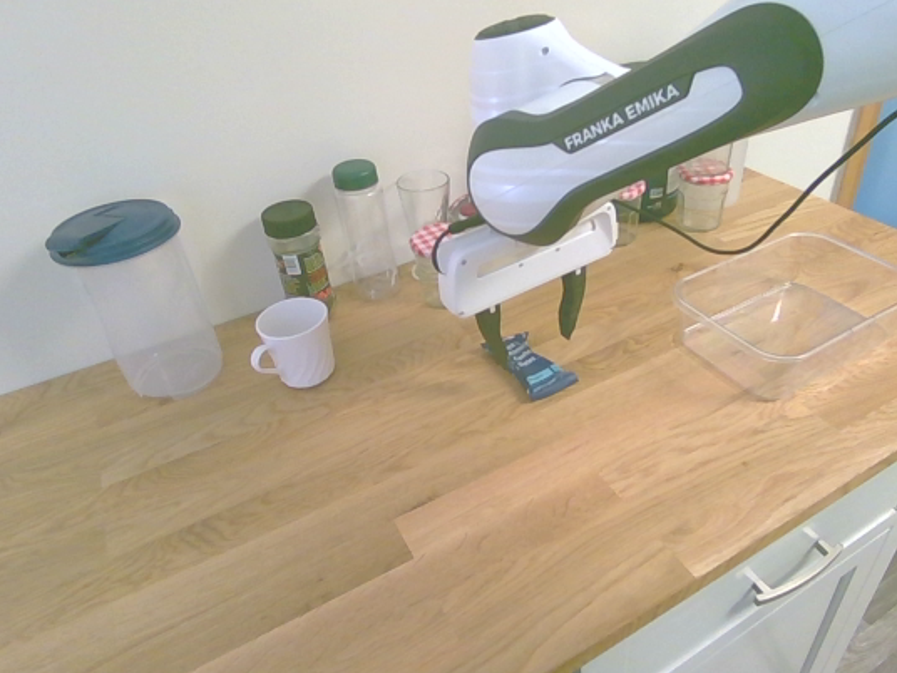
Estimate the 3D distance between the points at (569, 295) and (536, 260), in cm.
8.1
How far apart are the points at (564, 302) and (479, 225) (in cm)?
16.5
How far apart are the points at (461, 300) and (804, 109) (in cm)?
36.1
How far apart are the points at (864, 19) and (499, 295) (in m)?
0.401
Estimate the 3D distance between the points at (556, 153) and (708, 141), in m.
0.099
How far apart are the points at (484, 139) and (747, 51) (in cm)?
18.8
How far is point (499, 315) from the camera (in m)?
0.687
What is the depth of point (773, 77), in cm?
33.4
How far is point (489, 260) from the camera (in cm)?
63.6
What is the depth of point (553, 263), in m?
0.677
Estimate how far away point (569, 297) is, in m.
0.727
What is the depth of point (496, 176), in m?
0.459
